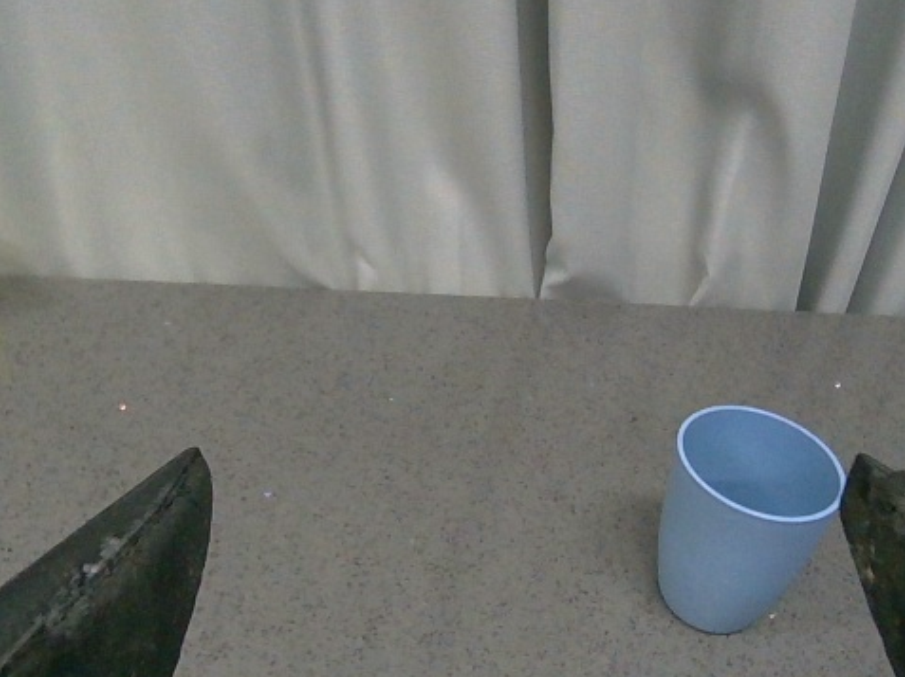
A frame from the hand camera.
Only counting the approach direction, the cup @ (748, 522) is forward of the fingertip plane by 17 centimeters.
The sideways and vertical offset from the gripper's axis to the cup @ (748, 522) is 12 centimeters right and 17 centimeters down.
